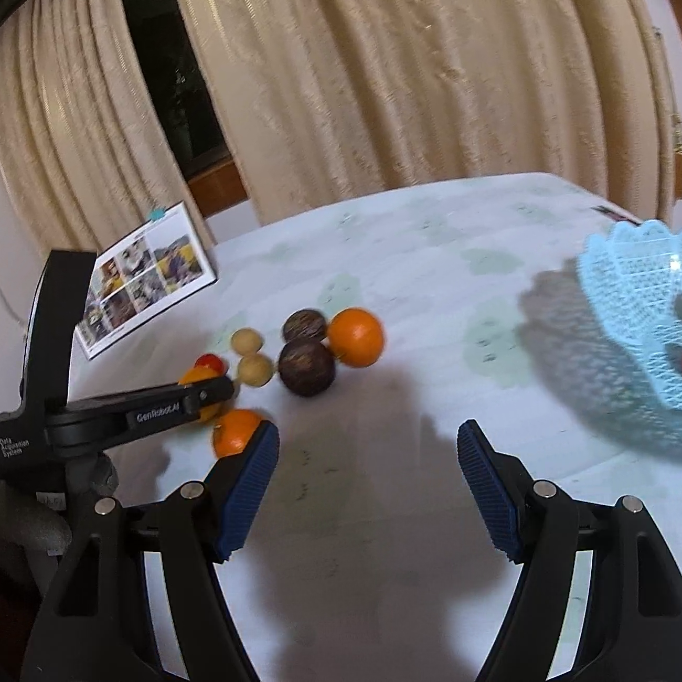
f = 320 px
**Question:** A vertical partition drawn in the image halfway between the red tomato at (212, 358) and the orange fruit at (355, 332) splits the picture in two. Which part holds the red tomato at (212, 358): left or right?
**Answer:** left

**Question:** Quick one: tapping the orange fruit at (355, 332) to move it nearer the red tomato at (212, 358). left or right side, as seen in the image?
**Answer:** right

